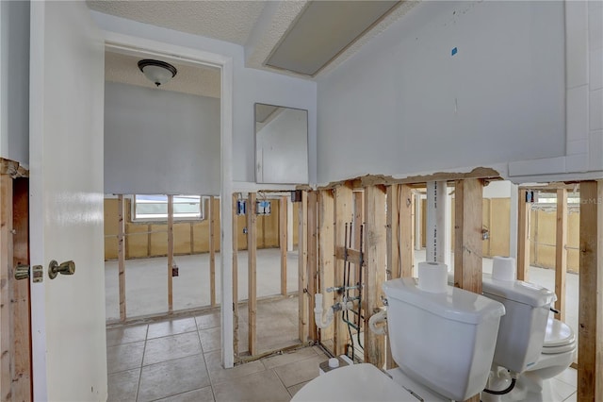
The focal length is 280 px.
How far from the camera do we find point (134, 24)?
1.82m

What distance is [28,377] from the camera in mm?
1092

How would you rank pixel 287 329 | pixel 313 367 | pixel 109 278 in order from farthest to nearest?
pixel 109 278
pixel 287 329
pixel 313 367

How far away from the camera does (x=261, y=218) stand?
7453 millimetres

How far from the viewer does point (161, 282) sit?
14.6ft

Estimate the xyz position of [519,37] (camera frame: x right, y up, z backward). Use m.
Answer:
(0.84, 0.63, -1.06)

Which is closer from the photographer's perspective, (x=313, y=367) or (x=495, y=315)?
(x=495, y=315)

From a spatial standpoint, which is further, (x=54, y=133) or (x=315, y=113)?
(x=315, y=113)

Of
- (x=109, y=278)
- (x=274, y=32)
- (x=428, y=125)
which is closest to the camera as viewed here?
(x=428, y=125)

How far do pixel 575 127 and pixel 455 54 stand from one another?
1.99ft

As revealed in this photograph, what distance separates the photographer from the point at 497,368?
1.32 meters

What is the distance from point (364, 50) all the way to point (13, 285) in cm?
217

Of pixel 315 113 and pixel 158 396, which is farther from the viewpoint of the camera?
pixel 315 113

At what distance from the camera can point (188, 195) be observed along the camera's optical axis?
3203 millimetres

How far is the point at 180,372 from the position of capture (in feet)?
6.75

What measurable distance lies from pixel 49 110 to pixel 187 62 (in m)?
1.19

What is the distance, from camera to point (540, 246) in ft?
6.03

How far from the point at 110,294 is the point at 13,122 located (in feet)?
11.9

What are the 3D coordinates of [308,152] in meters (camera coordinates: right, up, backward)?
(0.06, 0.42, -2.40)

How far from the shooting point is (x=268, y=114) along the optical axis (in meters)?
2.25

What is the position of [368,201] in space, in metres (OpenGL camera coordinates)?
(0.42, 0.00, -1.73)

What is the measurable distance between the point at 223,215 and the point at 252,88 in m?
1.02

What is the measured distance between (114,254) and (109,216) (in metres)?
0.82
